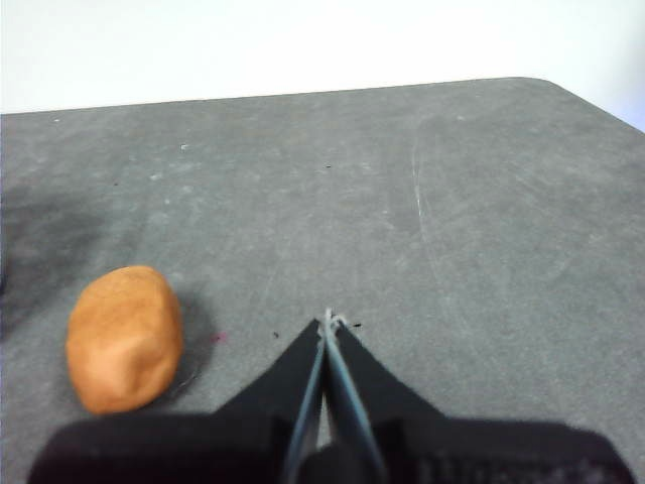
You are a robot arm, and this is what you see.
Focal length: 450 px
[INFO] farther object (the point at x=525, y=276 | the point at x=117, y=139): the point at x=117, y=139
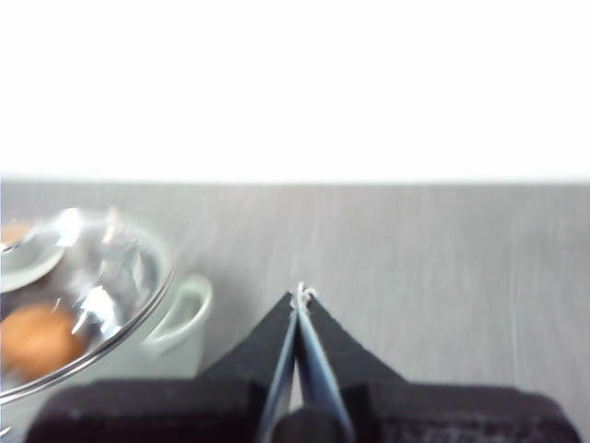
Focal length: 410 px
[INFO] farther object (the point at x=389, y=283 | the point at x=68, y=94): the point at x=68, y=94
